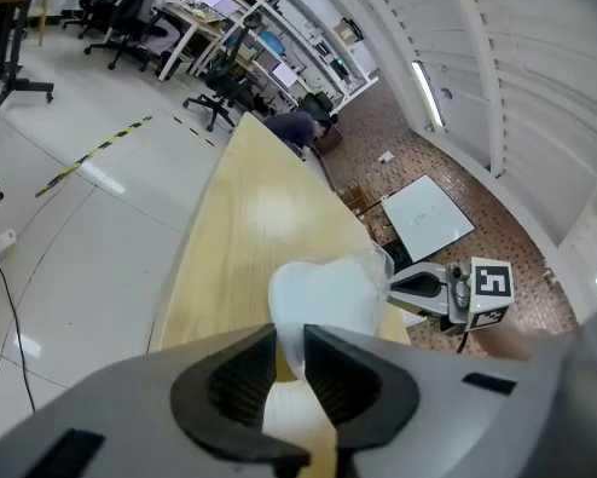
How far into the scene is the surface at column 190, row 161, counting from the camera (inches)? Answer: About 44.6 in from the camera.
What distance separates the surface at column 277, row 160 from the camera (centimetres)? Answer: About 33.7 cm.
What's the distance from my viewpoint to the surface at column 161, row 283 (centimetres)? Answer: It's 65.7 cm away.
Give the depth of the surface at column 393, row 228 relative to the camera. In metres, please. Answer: Approximately 2.443 m.
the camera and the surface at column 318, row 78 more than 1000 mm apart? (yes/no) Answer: yes
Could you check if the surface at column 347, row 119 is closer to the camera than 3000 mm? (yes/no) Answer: no
